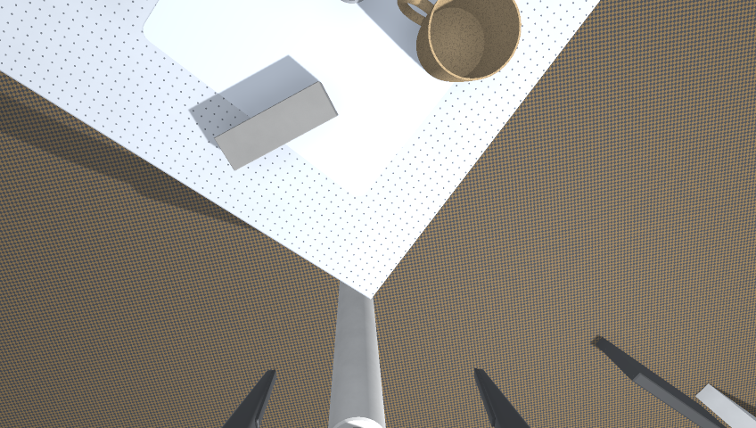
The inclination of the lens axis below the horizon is 74°.
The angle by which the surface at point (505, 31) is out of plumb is 1°.
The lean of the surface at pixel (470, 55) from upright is 90°.
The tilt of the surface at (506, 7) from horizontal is 90°.
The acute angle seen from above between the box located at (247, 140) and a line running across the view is 27°.
